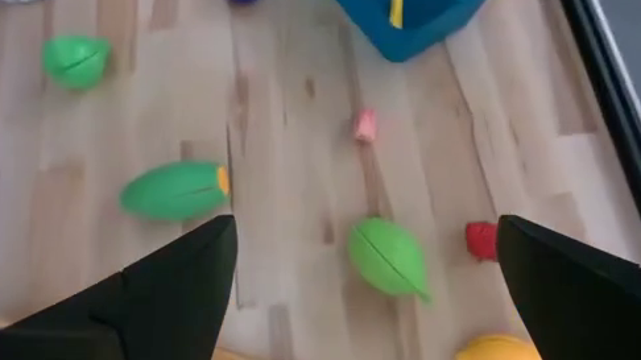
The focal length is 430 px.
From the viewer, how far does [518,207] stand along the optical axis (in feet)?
1.246

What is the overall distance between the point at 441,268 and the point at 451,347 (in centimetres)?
6.3

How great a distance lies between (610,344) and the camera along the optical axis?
6.9 cm

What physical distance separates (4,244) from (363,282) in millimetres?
312

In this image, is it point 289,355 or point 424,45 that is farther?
point 424,45

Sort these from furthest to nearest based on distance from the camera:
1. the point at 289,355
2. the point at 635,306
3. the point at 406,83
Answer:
the point at 406,83
the point at 289,355
the point at 635,306

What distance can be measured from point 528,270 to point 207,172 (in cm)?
29.9

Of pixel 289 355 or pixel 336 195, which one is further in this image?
pixel 336 195

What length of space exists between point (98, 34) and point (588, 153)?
500 millimetres

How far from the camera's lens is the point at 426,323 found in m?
0.355

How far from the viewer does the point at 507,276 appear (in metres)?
0.102

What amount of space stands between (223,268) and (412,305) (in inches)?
11.52

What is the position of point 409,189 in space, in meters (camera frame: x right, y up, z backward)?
(0.081, -0.008, -0.388)

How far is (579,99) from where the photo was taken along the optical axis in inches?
16.04

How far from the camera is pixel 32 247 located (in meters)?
0.382

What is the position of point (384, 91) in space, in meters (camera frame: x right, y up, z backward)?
(0.063, 0.087, -0.416)

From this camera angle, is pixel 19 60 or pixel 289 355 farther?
pixel 19 60

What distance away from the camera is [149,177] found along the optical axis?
358 millimetres

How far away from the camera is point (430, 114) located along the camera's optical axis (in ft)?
1.339

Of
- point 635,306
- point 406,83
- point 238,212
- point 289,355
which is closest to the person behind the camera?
point 635,306

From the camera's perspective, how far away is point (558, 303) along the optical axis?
8.2 centimetres

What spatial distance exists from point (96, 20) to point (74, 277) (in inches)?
10.27

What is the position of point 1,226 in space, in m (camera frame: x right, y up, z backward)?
(-0.279, -0.040, -0.389)
